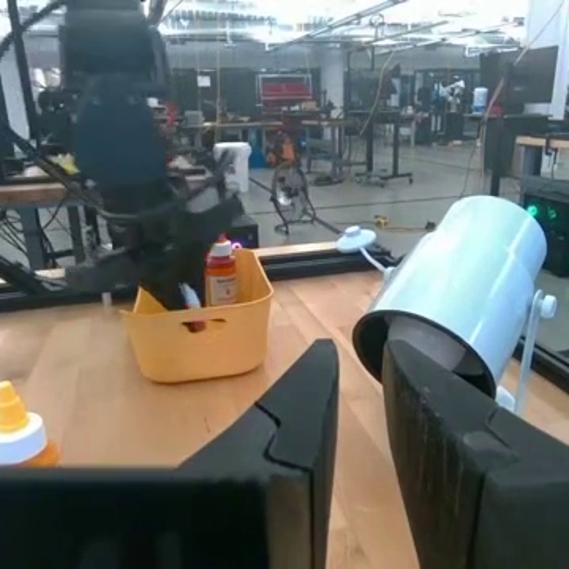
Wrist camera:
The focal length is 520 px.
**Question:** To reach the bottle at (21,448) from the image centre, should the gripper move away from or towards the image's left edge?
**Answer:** towards

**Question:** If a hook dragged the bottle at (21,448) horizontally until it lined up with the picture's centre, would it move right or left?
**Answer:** right

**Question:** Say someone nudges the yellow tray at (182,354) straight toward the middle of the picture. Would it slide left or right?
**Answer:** right

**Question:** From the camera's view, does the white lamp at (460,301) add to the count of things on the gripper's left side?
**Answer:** no

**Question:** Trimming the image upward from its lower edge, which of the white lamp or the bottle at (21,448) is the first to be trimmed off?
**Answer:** the bottle

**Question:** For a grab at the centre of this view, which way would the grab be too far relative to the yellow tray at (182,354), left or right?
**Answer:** right

